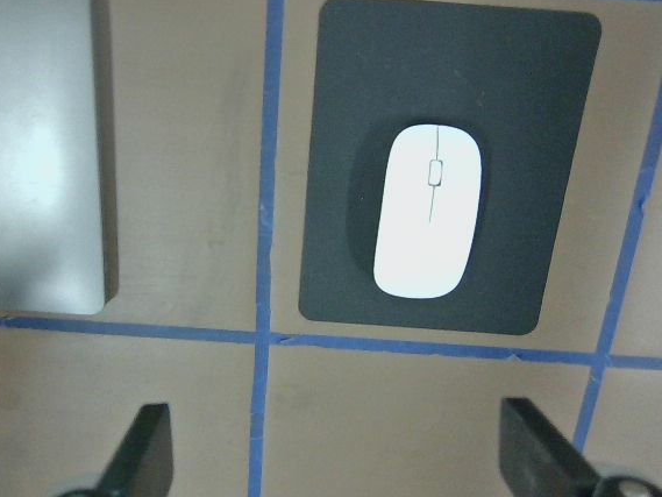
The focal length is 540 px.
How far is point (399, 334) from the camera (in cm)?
37.6
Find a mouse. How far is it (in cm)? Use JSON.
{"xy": [433, 171], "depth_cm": 32.2}
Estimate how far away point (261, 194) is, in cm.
34.9
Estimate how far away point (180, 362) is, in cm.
38.6
